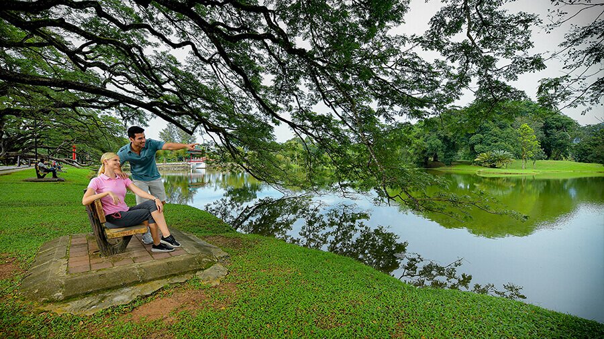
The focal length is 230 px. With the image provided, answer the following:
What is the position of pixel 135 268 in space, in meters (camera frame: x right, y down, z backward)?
(-1.69, 1.02, -2.32)

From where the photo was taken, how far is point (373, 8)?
338 centimetres

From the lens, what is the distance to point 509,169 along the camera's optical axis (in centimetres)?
2123

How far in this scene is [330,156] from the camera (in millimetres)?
4848

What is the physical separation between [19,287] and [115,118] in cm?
1377

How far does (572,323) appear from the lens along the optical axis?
7.63ft

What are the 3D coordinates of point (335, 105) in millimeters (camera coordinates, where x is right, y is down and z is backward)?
(667, -1261, -4469)

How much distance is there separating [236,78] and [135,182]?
4.02 metres

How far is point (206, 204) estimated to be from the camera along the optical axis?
1055 cm

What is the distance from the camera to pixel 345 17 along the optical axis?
3.39m

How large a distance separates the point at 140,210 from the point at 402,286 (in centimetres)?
341

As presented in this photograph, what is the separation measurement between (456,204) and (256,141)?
4414 millimetres

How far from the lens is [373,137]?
374cm

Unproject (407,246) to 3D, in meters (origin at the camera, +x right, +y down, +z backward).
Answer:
(2.64, 1.95, -5.70)

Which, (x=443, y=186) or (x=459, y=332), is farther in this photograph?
(x=443, y=186)

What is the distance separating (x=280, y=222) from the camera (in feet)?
25.2

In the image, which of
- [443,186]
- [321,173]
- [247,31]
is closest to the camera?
[443,186]

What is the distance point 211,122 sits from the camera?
572 centimetres

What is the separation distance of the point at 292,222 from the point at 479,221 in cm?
643

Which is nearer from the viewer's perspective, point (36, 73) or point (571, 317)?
point (571, 317)

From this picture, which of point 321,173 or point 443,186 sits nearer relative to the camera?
point 443,186

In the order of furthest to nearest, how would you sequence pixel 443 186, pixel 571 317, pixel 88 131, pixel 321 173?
1. pixel 88 131
2. pixel 321 173
3. pixel 443 186
4. pixel 571 317

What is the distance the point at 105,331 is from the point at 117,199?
1.29 metres
